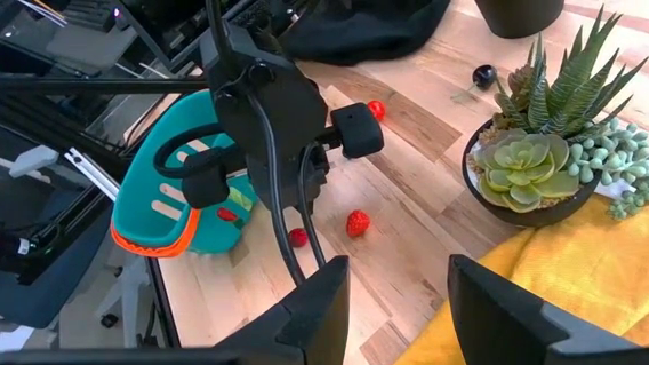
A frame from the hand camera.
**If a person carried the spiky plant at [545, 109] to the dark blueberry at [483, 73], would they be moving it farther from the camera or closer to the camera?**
farther

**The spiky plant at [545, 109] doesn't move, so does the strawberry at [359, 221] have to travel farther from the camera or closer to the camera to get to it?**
closer

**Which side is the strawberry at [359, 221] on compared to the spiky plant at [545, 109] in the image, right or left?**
left

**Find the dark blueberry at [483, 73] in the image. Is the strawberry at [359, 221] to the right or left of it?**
left

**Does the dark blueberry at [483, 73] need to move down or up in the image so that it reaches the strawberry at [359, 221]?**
down

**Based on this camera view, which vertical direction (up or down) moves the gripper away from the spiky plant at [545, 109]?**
down

